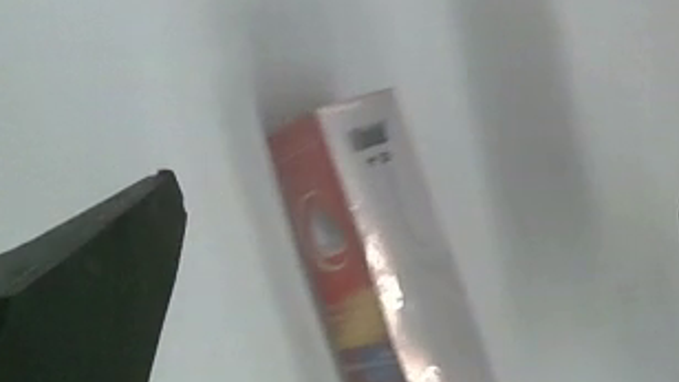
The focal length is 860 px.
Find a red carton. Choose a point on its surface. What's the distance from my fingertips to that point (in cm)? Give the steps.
Where the fingertips would meet: pixel (428, 193), depth ≈ 14.9 cm
Red carton: pixel (415, 369), depth ≈ 34.7 cm
Forward = object depth − fingertip depth = 34.7 − 14.9 = 19.8 cm
Right of the fingertips ≈ -0.8 cm
Down from the fingertips ≈ 9.4 cm
Total distance = √(forward² + right² + down²) = √(19.8² + (-0.8)² + 9.4²) = 21.9 cm
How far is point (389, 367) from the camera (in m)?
0.352
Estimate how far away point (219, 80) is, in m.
0.389
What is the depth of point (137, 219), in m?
0.128
